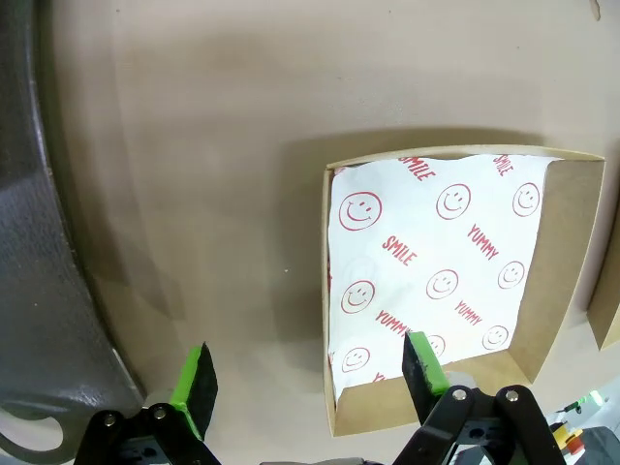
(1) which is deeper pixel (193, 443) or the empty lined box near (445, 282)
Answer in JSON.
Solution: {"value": "empty lined box near (445, 282)"}
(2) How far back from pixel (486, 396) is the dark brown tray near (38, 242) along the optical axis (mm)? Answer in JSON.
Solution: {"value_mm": 37}
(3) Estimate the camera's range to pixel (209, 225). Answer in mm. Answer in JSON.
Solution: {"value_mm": 139}
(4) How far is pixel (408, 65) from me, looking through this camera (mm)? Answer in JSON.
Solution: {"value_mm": 120}
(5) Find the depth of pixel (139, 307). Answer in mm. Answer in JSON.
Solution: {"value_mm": 151}
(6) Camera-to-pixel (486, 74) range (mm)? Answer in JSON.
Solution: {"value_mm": 124}
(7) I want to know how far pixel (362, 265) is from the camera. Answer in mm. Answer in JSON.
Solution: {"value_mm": 153}
